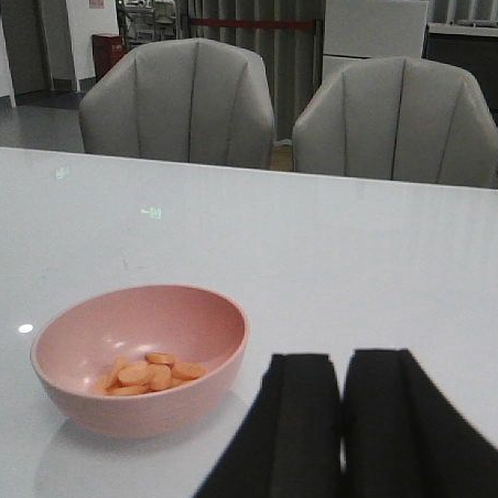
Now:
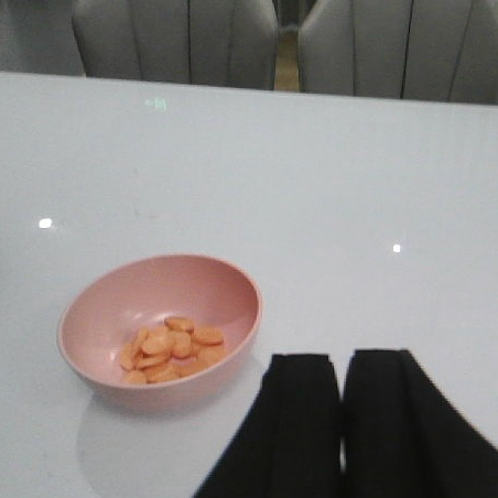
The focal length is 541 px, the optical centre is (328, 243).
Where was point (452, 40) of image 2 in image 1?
[437, 137]
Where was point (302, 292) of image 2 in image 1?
[290, 335]
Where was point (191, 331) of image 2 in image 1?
[171, 364]
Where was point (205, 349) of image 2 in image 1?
[186, 382]
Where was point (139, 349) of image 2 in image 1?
[115, 377]
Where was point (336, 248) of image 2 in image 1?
[326, 298]
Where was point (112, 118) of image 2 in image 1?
[109, 185]
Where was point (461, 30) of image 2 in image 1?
[445, 128]
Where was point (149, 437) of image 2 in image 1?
[117, 470]
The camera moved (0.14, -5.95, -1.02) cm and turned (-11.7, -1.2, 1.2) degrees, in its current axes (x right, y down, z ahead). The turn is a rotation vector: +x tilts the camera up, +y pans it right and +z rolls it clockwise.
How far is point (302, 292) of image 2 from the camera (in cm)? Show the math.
Match in image 1: (290, 335)
Lens distortion: small
Without the rotation = (290, 335) rotated by (11.7, 1.2, -1.2) degrees = (303, 224)
Parallax in y = 224 − 292 = -68 px
Pixels from centre = 224 − 243 = -19 px
Depth = (focal length × move down − pixels from centre × move ahead) / parallax = (541 × (-5.95) − (-19) × (-1.02)) / (-68) = (-3218.95 − 19.38) / (-68) = -3238.33 / (-68) = 47.6 cm
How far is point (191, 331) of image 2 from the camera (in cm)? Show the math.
Match in image 1: (171, 364)
Lens distortion: small
Without the rotation = (171, 364) rotated by (11.7, 1.2, -1.2) degrees = (188, 254)
Parallax in y = 254 − 331 = -77 px
Pixels from centre = 254 − 243 = 11 px
Depth = (focal length × move down − pixels from centre × move ahead) / parallax = (541 × (-5.95) − 11 × (-1.02)) / (-77) = (-3218.95 − (-11.22)) / (-77) = -3207.73 / (-77) = 41.7 cm
